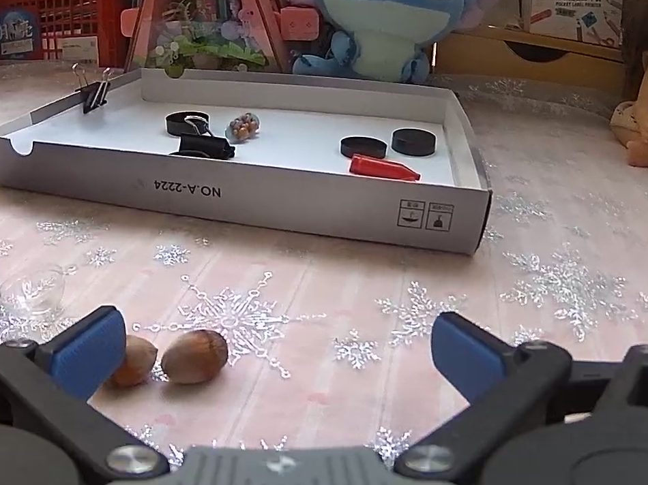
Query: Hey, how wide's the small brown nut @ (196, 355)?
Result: 22 mm.
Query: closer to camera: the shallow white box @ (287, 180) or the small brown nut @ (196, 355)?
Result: The small brown nut.
